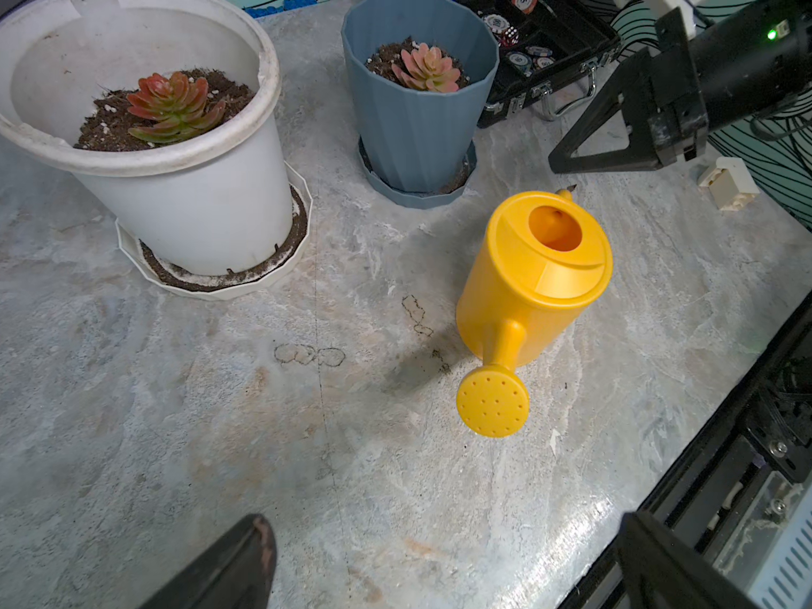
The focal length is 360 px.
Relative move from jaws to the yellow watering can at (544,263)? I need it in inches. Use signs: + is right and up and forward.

(2.5, 0.7, 6.3)

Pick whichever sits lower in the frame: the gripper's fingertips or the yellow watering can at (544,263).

The gripper's fingertips.

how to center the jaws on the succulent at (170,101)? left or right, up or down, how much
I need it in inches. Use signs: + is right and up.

(-7.8, 4.2)

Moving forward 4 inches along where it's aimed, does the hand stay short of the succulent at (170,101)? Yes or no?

Yes.

